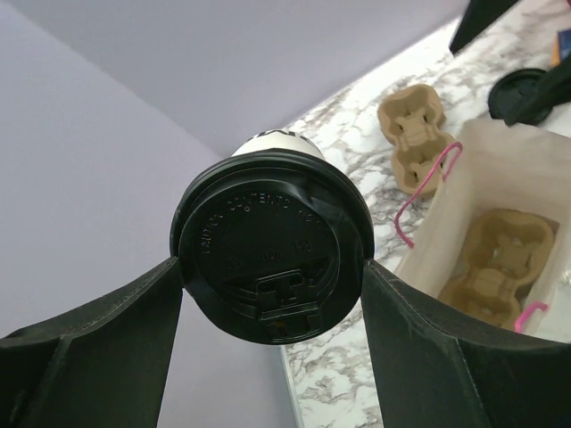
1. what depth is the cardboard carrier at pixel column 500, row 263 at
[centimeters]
About 51.2 centimeters
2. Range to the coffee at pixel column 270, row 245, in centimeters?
About 14.2 centimeters
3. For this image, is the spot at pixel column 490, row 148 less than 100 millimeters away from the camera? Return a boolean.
False
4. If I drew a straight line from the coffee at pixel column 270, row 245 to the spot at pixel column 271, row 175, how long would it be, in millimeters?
About 29 millimeters
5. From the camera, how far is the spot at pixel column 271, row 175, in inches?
About 5.2 inches
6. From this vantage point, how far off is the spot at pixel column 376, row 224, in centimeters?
About 64.4 centimeters
